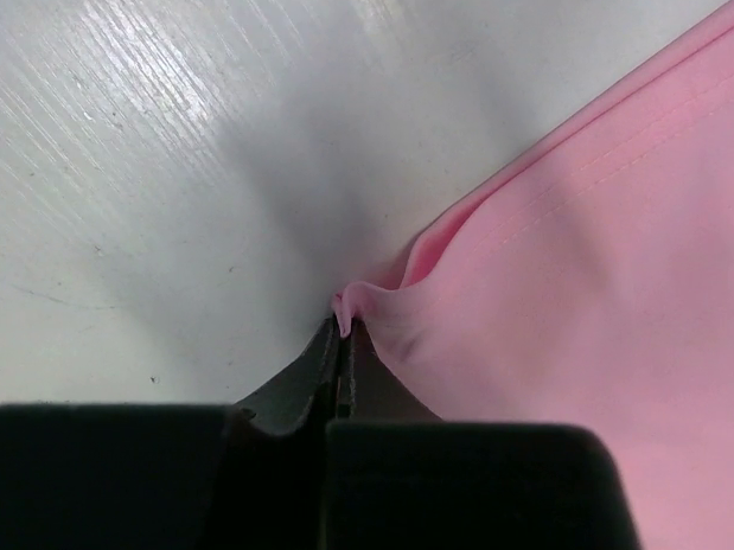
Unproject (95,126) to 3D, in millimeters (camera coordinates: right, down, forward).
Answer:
(-68, -37, 115)

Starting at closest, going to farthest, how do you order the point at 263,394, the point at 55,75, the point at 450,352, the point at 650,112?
the point at 263,394 → the point at 55,75 → the point at 650,112 → the point at 450,352

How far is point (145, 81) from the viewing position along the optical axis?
0.112 meters

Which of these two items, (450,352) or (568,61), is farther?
(450,352)

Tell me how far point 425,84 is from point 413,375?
97 millimetres

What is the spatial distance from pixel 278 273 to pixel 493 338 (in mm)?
78

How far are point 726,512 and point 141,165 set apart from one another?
30.4cm

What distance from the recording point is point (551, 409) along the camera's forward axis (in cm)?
18.3

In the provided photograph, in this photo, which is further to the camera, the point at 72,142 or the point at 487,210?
the point at 487,210

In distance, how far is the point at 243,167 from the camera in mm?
125

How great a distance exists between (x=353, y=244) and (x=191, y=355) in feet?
0.211

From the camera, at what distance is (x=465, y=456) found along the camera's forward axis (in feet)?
0.103

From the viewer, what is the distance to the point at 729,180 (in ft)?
0.476

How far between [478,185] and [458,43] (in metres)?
0.039

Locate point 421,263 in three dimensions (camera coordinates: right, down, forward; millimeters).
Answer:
(17, -3, 144)

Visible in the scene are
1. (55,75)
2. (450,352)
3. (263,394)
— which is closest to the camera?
(263,394)

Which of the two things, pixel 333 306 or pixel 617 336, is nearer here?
pixel 333 306

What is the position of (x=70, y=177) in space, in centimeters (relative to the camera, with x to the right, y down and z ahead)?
(-7.8, -2.6, 12.0)

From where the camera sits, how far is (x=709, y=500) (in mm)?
227

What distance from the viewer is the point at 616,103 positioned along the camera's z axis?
0.130m

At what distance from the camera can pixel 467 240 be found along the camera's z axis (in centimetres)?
14.2

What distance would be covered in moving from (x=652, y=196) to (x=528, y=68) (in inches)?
2.37

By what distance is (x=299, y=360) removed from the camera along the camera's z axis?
0.105 metres
